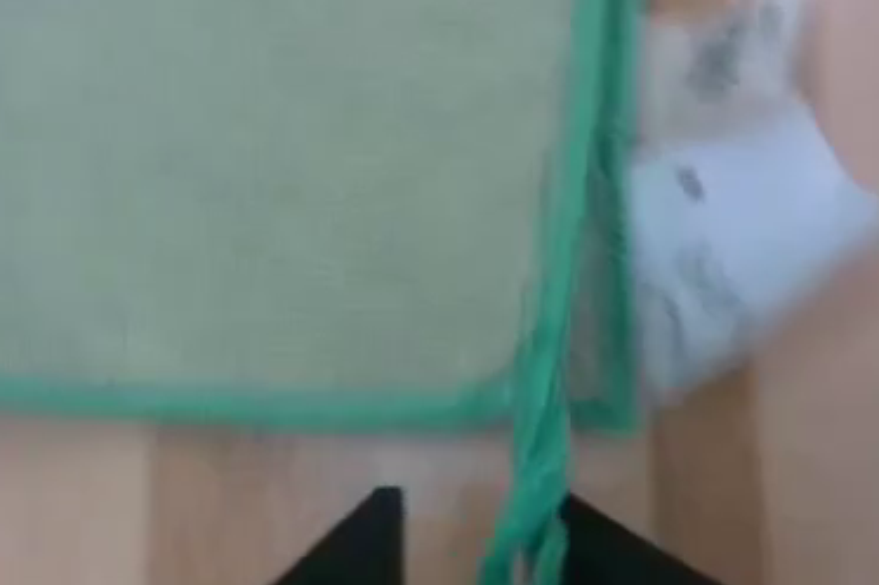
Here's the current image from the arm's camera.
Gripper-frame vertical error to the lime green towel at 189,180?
4.3 centimeters up.
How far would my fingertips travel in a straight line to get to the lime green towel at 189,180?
8.1 centimeters.
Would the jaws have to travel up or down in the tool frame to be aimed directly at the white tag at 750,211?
Up.
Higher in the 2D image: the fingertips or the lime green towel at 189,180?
The lime green towel at 189,180.
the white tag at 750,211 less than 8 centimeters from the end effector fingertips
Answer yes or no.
Yes.
